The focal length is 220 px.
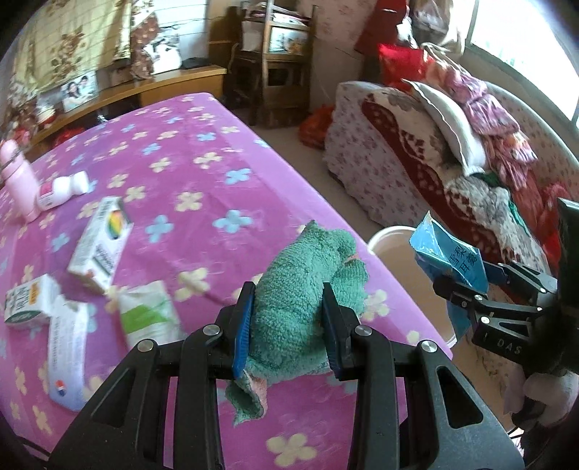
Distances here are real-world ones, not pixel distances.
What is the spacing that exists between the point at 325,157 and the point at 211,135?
2.512 ft

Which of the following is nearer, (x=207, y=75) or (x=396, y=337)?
(x=396, y=337)

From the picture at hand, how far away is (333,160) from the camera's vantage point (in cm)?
100.1

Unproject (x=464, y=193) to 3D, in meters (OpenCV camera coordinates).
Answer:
(0.539, -0.129, 0.508)

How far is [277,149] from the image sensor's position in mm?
1193

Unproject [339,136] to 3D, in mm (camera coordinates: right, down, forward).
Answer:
(233, -441, 892)

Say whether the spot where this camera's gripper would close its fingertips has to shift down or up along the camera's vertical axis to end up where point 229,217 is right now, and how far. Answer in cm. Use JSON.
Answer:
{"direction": "up", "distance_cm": 5.8}

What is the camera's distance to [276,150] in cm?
118.7

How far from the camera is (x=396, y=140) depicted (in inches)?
24.80

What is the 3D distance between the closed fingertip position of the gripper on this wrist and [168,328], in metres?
0.116

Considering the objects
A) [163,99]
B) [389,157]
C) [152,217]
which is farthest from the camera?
[163,99]

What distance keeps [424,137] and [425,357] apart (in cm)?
74.2

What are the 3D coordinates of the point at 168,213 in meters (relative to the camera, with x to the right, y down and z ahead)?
(-0.153, -0.029, 0.258)

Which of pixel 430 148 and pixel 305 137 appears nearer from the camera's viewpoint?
pixel 430 148

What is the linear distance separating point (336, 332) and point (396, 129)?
2.465 feet

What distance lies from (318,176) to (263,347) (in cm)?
105.5

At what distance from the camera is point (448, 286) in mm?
143

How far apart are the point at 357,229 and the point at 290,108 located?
939mm

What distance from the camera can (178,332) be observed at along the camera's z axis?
0.165m

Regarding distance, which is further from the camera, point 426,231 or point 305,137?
point 305,137

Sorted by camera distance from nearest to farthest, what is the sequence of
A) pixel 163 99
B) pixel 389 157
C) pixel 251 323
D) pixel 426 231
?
pixel 251 323, pixel 426 231, pixel 389 157, pixel 163 99

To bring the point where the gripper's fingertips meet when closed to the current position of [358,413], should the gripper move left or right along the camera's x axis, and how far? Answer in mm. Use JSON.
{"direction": "right", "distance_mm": 19}

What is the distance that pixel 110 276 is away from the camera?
187 millimetres

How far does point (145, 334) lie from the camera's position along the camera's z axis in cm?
15.0

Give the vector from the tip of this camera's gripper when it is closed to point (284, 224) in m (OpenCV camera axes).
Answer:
(-0.003, -0.049, 0.141)

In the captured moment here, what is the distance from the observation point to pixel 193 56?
1076mm

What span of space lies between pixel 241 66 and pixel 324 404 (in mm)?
1690
